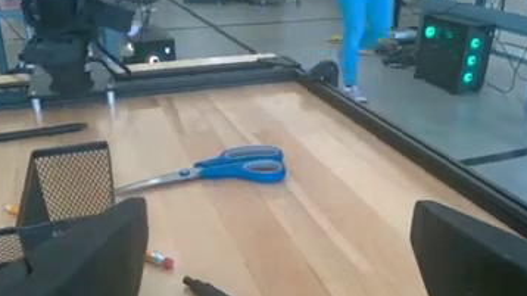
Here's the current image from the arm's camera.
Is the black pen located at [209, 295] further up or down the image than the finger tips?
down
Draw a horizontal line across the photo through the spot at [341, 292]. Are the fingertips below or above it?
above
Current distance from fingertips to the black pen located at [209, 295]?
10.0 inches
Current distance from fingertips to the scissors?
16.2 inches
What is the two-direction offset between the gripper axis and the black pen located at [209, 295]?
1.2 inches to the left, then 6.5 inches down
